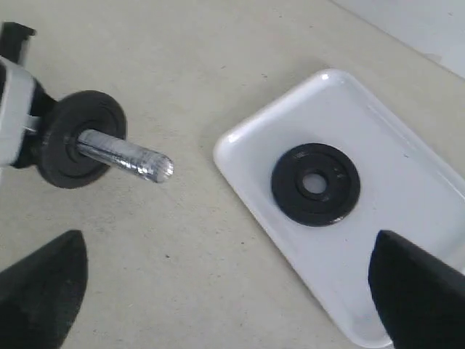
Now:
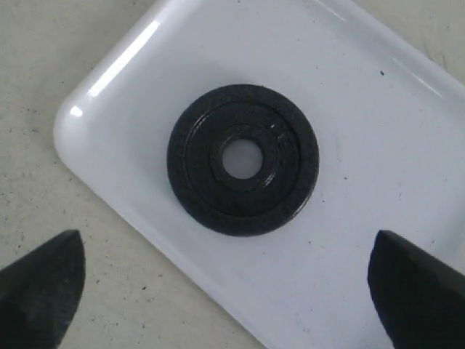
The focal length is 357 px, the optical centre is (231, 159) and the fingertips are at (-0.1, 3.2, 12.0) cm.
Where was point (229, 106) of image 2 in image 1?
[312, 154]
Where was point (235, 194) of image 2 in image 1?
[307, 199]
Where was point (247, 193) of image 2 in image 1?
[314, 201]
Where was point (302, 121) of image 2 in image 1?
[353, 170]
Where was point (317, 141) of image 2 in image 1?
[360, 182]
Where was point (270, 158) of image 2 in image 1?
[331, 186]
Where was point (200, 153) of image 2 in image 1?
[291, 174]
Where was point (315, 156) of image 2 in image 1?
[358, 191]
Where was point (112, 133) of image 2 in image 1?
[244, 155]
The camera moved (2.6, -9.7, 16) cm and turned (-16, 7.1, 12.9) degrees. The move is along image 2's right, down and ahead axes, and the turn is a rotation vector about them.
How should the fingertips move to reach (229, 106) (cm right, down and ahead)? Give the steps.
Same point in image 1: (312, 154)
Lens distortion: small
Without the rotation = (312, 154) rotated by (16, -7.1, -12.9) degrees = (255, 39)
Parallax in y = 39 − 106 = -67 px
Pixels from centre = 39 − 159 = -120 px
Depth = (focal length × move down − pixels from centre × move ahead) / parallax = (357 × (-9.7) − (-120) × 16) / (-67) = (-3462.9 − (-1920)) / (-67) = -1542.9 / (-67) = 23.0 cm
Right of the camera = (x − centre x) × depth / focal length = (229 − 231) × 23.0 / 357 = -0.1 cm
Down from the camera = (y − centre y) × depth / focal length = (106 − 159) × 23.0 / 357 = -3.4 cm
From the fingertips = (right, down, depth) − fingertips = (-0.1, -3.4, 23.0) − (-0.1, 3.2, 12.0) = (0.0, -6.6, 11.0) cm
Would closing now pinch that exact spot? no
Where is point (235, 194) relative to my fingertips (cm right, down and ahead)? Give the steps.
Same point in image 1: (307, 199)
Lens distortion: small
Without the rotation = (307, 199) rotated by (16, -7.1, -12.9) degrees = (258, 86)
Parallax in y = 86 − 194 = -108 px
Pixels from centre = 86 − 159 = -73 px
Depth = (focal length × move down − pixels from centre × move ahead) / parallax = (357 × (-9.7) − (-73) × 16) / (-108) = (-3462.9 − (-1168)) / (-108) = -2294.9 / (-108) = 21.2 cm
Right of the camera = (x − centre x) × depth / focal length = (235 − 231) × 21.2 / 357 = 0.2 cm
Down from the camera = (y − centre y) × depth / focal length = (194 − 159) × 21.2 / 357 = 2.1 cm
From the fingertips = (right, down, depth) − fingertips = (0.2, 2.1, 21.2) − (-0.1, 3.2, 12.0) = (0.3, -1.1, 9.2) cm
Would closing now pinch that exact spot? no
